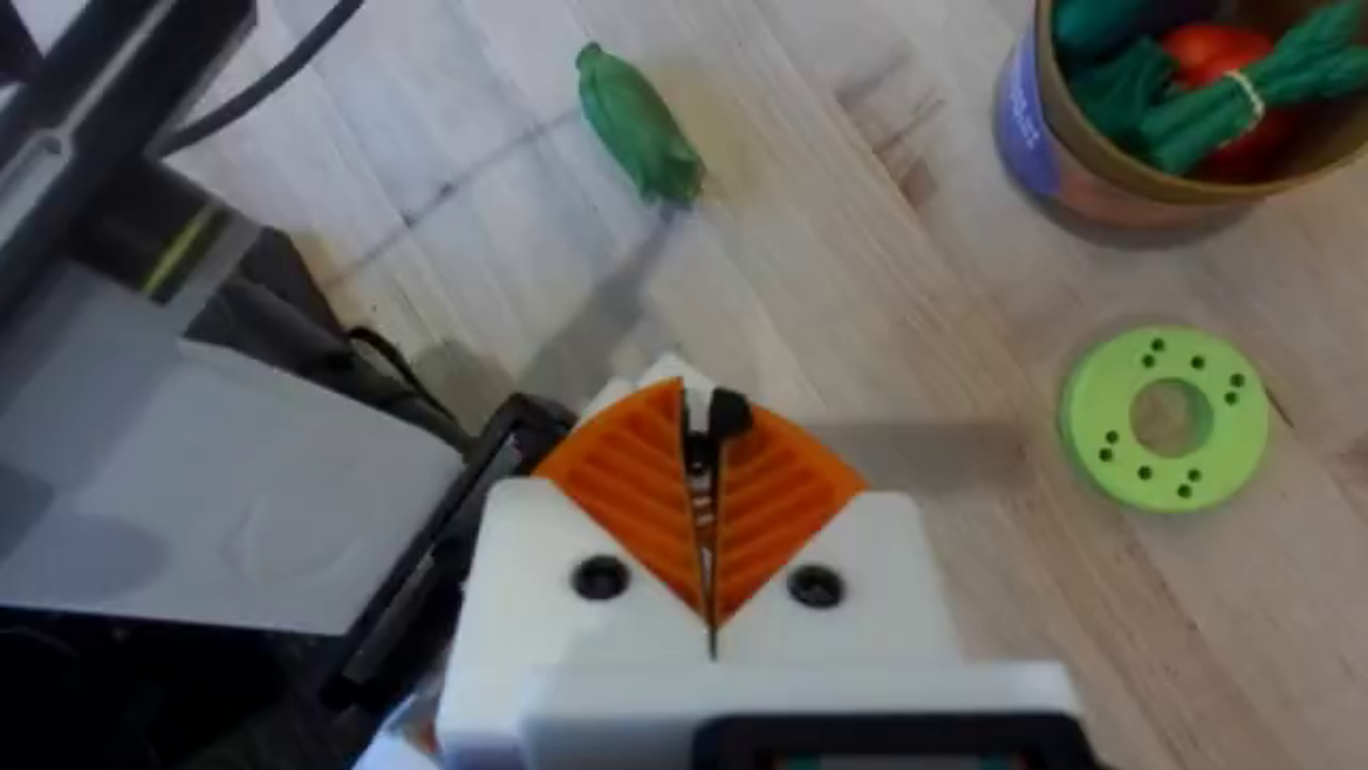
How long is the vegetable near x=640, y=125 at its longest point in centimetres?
9.4 cm
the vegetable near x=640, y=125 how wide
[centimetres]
3.6 cm
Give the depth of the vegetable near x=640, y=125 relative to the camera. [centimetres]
38.4 cm
